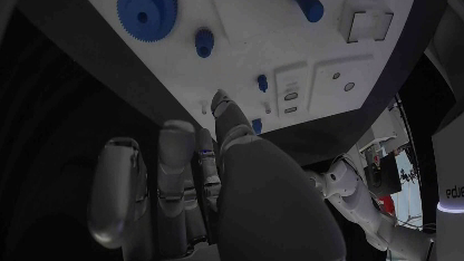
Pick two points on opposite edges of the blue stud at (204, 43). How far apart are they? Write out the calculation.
Physical size ≈ 2.9 cm
Opposite edges: (204, 28), (204, 57)
Size in pixels = 57 − 28 = 29 px
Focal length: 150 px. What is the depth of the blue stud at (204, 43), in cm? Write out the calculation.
Depth = focal length × physical size / size in pixels = 150 × 2.9 / 29 = 15.0 cm
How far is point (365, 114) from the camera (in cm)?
33.0
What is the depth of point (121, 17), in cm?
9.9
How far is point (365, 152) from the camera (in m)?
1.328
